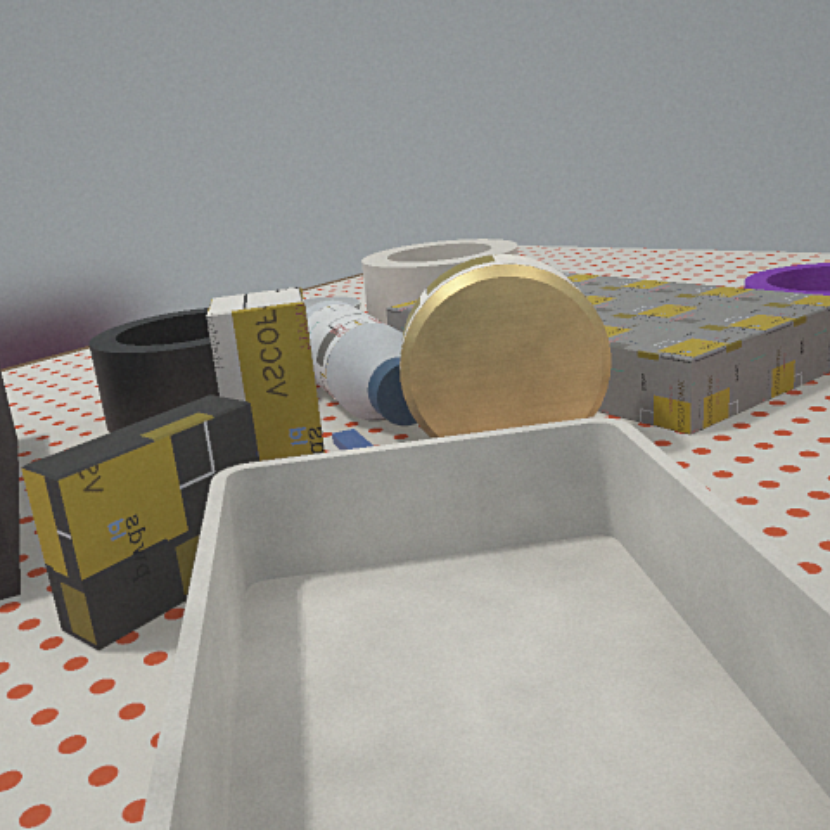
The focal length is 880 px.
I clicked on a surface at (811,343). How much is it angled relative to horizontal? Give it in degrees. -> Approx. 90 degrees
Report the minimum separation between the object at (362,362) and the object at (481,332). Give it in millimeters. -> Approx. 5 mm
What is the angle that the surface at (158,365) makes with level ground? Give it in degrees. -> Approx. 90 degrees
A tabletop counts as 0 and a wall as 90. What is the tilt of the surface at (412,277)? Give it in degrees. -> Approx. 90 degrees
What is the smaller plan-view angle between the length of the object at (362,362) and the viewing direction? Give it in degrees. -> Approx. 20 degrees
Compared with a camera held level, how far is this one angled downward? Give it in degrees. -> Approx. 19 degrees
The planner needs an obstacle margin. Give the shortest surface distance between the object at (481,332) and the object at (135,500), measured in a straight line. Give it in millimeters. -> Approx. 81 mm
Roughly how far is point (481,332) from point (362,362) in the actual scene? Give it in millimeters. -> Approx. 82 mm
